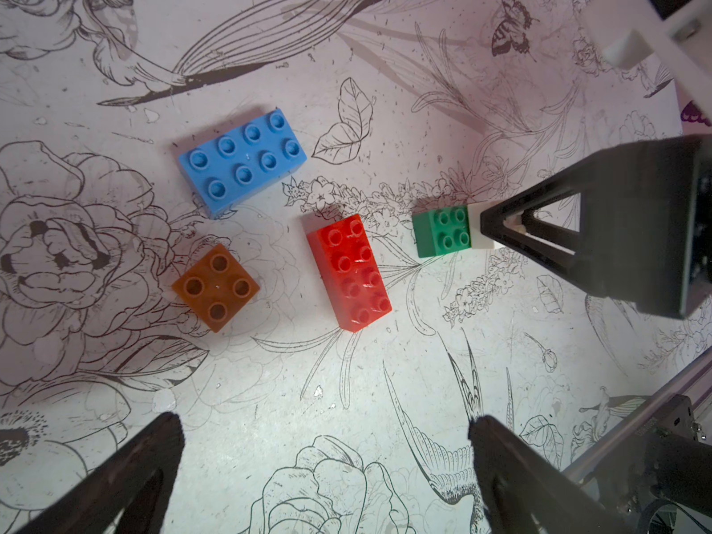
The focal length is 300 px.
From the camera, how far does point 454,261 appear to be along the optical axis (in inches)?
10.02

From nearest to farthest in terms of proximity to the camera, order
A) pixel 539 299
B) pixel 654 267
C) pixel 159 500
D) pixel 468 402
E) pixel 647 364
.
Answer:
pixel 159 500 → pixel 654 267 → pixel 468 402 → pixel 539 299 → pixel 647 364

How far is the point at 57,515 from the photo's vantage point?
0.179ft

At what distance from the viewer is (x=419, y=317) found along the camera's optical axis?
235 mm

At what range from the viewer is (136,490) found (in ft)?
0.229

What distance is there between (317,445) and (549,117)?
14.35 inches

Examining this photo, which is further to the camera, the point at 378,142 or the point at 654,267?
the point at 378,142

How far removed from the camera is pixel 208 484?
0.160 meters

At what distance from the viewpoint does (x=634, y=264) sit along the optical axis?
0.457 feet

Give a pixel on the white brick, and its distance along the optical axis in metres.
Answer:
[480, 228], 0.226 metres

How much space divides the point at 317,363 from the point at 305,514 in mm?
85

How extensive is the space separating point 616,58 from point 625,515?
0.402 meters

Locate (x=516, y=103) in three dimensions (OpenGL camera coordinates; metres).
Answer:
(0.154, 0.149, -0.304)

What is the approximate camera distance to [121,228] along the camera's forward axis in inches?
5.73

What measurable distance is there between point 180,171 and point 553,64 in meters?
0.387

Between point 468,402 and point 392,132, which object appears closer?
point 392,132

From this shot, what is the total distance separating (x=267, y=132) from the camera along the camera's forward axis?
16.5 cm

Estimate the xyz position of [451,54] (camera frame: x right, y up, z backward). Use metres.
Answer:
(0.082, 0.173, -0.267)
